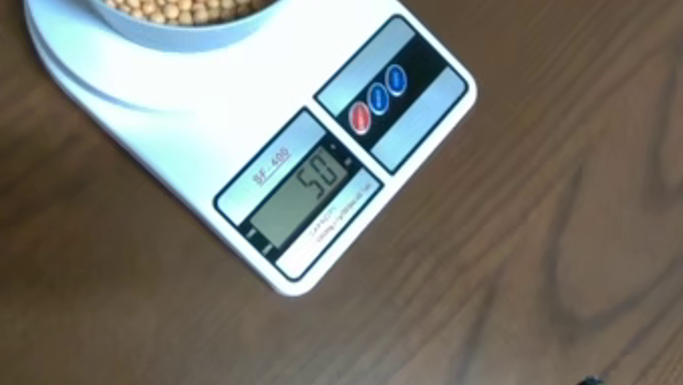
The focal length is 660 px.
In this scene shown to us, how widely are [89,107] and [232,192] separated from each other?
7.9cm

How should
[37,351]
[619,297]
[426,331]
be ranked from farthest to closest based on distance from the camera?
[619,297]
[426,331]
[37,351]

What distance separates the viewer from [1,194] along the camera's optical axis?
29.8cm

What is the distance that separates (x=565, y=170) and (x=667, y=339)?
102 millimetres

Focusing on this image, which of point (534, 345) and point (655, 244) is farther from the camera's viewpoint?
point (655, 244)

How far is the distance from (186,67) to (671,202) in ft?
0.897

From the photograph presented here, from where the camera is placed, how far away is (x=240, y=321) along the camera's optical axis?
0.310 m

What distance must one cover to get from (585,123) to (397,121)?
116 mm

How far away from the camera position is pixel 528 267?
352 millimetres

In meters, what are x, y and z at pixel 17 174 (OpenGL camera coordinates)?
(-0.158, 0.009, -0.302)

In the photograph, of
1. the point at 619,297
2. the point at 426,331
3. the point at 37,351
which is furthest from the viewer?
the point at 619,297

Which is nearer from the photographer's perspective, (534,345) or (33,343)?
(33,343)

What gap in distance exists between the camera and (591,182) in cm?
37.4

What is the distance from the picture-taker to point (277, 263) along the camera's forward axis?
0.997ft

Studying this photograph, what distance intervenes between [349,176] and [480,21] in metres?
0.132

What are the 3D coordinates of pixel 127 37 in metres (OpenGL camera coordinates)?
(-0.095, 0.069, -0.282)

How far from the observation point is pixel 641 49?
0.405m

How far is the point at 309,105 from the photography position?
323mm

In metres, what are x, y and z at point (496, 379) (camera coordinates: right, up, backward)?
(0.075, -0.093, -0.332)

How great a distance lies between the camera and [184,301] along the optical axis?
0.306 meters

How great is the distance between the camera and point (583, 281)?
1.172ft

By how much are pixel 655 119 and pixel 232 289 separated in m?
0.259
